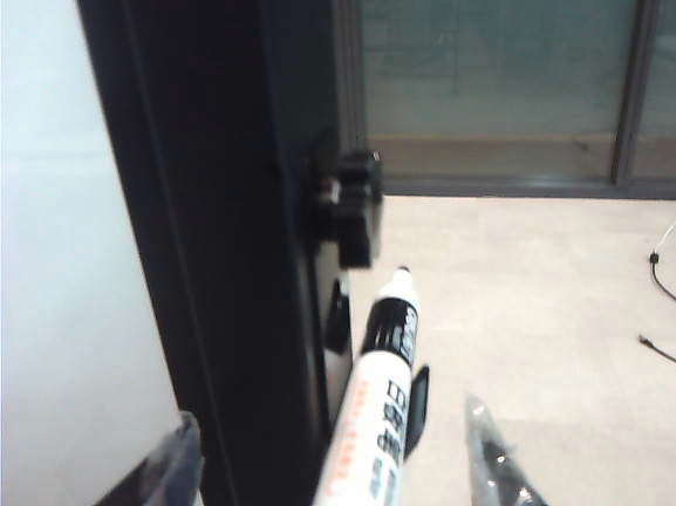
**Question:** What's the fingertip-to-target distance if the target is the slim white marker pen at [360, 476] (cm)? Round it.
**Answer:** 1

